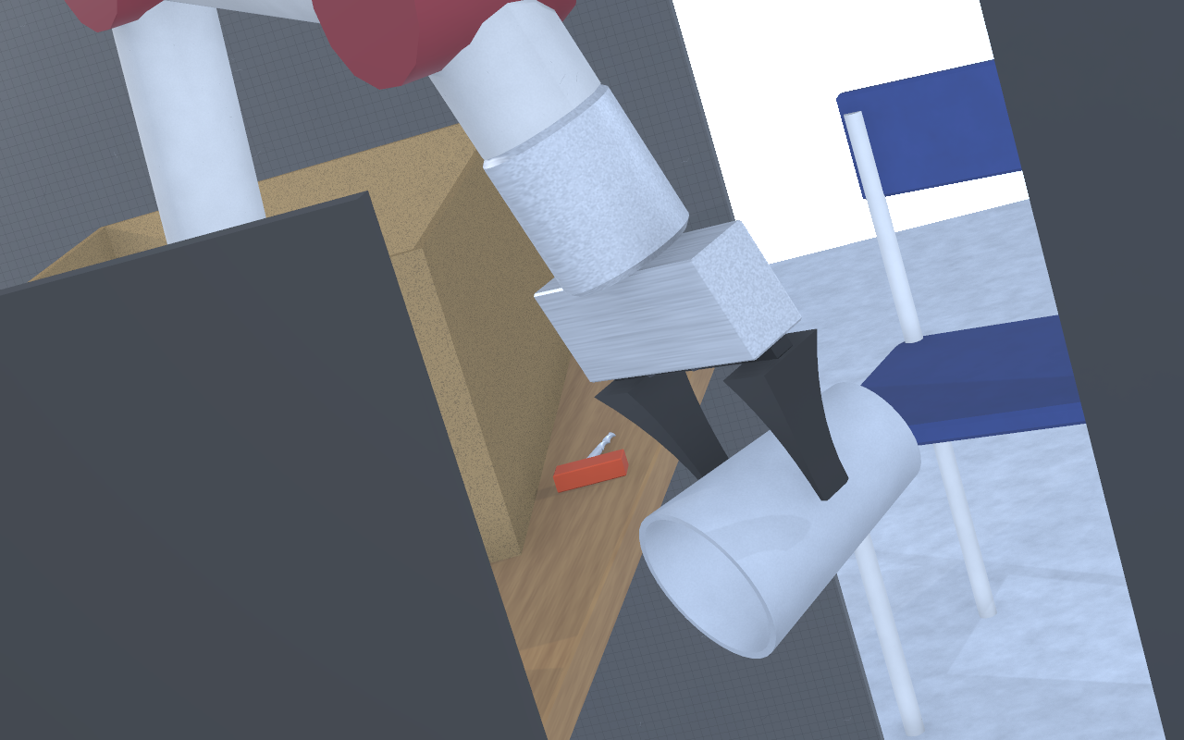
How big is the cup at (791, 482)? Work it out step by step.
True size ≈ 12.1 cm
Edge pixels: (684, 615), (868, 389)
Apparent size = √((868 − 684)² + (615 − 389)²) = 291 px
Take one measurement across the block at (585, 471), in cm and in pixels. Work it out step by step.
True size ≈ 5.5 cm
Edge pixels: (554, 480), (626, 461)
Apparent size = √((626 − 554)² + (480 − 461)²) = 74 px
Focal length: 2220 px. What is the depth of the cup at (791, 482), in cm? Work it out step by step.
Depth = focal length × true size / apparent size = 2220 × 12.1 / 291 = 92.3 cm
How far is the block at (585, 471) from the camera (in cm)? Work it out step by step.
Depth = focal length × true size / apparent size = 2220 × 5.5 / 74 = 165.0 cm
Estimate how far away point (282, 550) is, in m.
1.146
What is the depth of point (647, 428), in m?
0.945
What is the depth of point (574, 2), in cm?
86.5
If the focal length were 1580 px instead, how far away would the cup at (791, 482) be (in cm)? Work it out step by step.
Depth = focal length × true size / apparent size = 1580 × 12.1 / 291 = 65.7 cm
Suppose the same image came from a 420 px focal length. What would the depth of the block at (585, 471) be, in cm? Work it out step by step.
Depth = focal length × true size / apparent size = 420 × 5.5 / 74 = 31.2 cm
